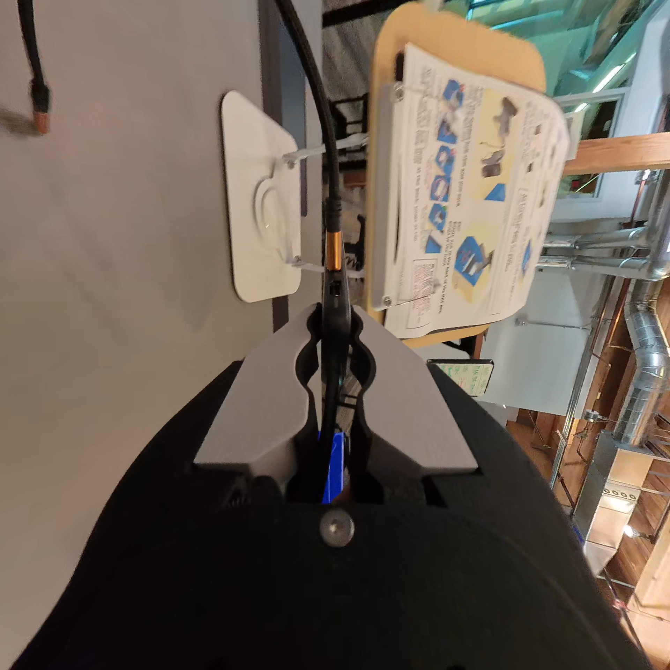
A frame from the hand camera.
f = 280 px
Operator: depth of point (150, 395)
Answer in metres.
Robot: 0.253
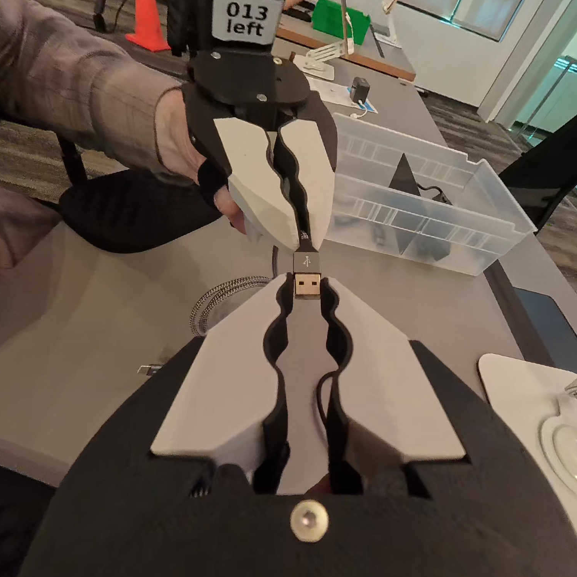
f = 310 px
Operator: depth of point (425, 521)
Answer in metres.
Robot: 0.046
